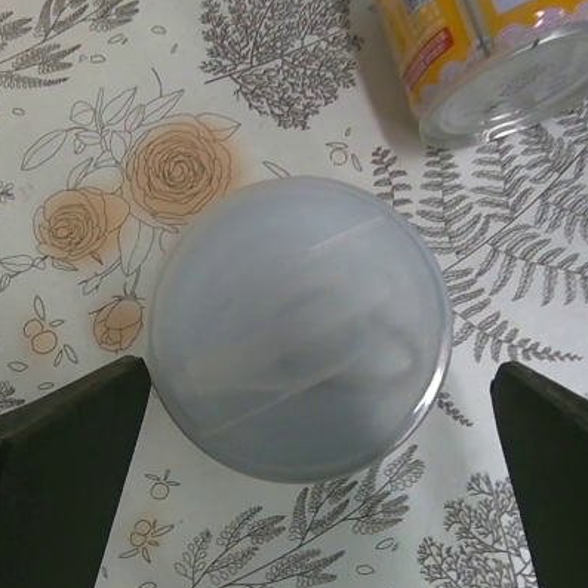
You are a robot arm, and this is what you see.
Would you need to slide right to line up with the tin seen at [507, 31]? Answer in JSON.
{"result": true}
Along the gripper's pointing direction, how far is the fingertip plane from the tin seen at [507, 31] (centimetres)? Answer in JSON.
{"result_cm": 6.3}
